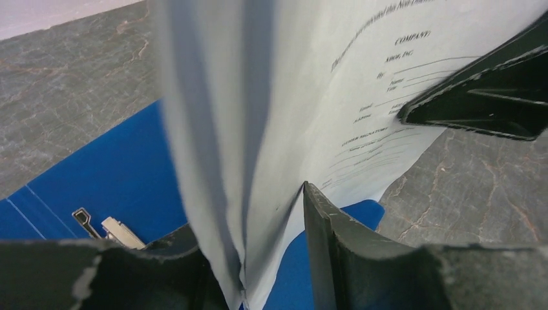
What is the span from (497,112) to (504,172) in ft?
0.97

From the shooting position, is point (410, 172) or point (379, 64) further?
point (410, 172)

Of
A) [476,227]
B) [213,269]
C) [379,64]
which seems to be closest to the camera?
[213,269]

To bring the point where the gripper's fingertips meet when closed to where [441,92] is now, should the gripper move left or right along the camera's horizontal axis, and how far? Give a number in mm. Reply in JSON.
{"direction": "right", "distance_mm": 92}

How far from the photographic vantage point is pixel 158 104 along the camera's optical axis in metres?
0.37

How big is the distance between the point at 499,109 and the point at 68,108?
0.44m

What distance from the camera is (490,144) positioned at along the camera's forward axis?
41.8 centimetres

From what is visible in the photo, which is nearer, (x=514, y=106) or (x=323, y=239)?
(x=323, y=239)

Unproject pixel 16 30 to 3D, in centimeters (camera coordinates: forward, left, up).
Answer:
(40.1, 37.8, 18.1)

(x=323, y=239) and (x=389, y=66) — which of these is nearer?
(x=323, y=239)

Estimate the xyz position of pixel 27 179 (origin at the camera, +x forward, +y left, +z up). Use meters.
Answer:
(0.292, 0.265, -0.025)

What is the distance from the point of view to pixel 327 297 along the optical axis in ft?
0.27

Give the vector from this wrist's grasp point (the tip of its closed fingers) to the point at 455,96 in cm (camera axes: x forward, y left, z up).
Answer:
(0.7, -10.2, 5.2)

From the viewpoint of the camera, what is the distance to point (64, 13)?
435 millimetres

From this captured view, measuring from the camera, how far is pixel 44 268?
3.2 centimetres

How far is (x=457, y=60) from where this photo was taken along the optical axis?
144 mm

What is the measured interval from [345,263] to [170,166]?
29.6cm

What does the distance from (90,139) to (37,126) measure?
63 mm

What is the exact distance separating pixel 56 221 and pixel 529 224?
542mm

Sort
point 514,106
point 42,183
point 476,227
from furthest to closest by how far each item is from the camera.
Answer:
point 476,227, point 42,183, point 514,106

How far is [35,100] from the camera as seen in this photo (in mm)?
347

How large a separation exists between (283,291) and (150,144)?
22.4 centimetres

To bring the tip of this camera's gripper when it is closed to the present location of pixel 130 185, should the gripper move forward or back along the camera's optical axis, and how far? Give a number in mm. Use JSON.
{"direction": "forward", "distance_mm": 155}

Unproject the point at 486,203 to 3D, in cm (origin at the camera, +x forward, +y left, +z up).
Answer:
(35.8, -26.9, -6.1)

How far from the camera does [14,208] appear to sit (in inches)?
10.76

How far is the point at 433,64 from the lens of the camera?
13.9 cm

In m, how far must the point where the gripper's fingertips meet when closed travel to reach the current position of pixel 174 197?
0.19
